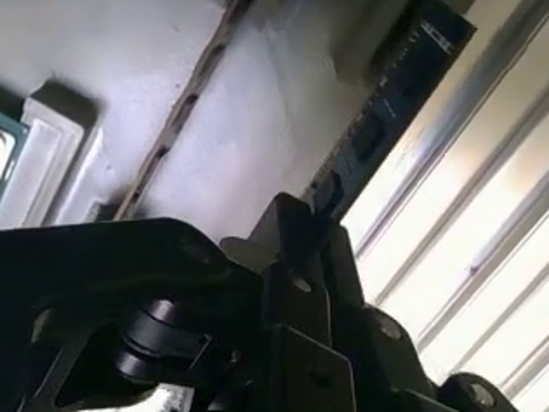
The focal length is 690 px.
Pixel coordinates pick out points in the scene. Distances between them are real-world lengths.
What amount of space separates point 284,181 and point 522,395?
121mm

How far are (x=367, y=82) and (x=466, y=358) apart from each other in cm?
10.6

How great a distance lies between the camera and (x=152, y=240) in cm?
11.0

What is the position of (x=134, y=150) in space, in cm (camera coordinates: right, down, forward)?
(-4.1, -1.6, 20.2)

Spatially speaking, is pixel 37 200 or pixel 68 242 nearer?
pixel 68 242

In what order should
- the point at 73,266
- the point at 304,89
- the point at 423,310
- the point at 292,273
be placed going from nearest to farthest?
the point at 73,266
the point at 292,273
the point at 304,89
the point at 423,310

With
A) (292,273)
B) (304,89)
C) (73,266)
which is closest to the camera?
(73,266)

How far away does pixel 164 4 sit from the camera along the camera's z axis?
0.19m

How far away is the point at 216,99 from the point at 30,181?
0.06 m

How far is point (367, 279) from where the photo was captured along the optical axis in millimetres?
224

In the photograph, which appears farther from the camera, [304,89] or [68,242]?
[304,89]

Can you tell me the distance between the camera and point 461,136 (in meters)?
0.20

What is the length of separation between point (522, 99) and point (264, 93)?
7.4 centimetres

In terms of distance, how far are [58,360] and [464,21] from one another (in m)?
0.09

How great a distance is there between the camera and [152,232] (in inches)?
4.38

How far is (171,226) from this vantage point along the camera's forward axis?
4.55 inches

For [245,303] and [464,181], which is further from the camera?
[464,181]

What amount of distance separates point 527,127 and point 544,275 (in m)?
0.05

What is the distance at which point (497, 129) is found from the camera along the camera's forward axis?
0.20 m

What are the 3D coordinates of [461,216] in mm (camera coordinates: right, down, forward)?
(59, 3, 216)

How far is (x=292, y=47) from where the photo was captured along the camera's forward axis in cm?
18.8

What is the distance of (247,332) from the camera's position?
10.9 centimetres

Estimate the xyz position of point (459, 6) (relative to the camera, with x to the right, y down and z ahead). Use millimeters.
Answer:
(48, -52, 182)
